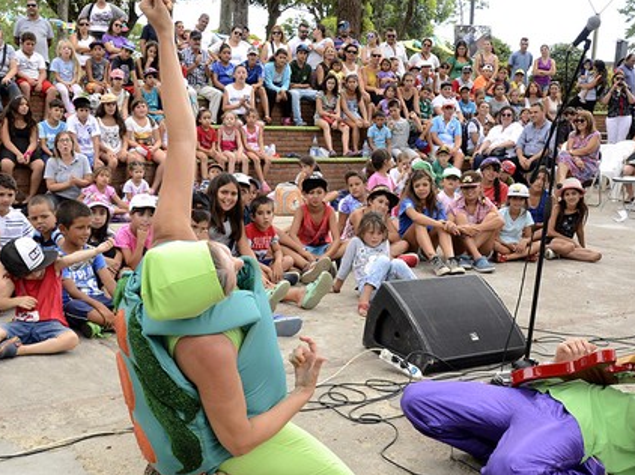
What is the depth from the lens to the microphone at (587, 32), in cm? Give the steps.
Opposite edges: (598, 14), (577, 46)
Actual size parallel to the image plane ≈ 18.4 cm
Size in pixels = √((598 − 577)² + (46 − 14)²) = 38 px
Focal length ≈ 820 px
Depth = focal length × actual size / size in pixels = 820 × 18.4 / 38 = 397.1 cm
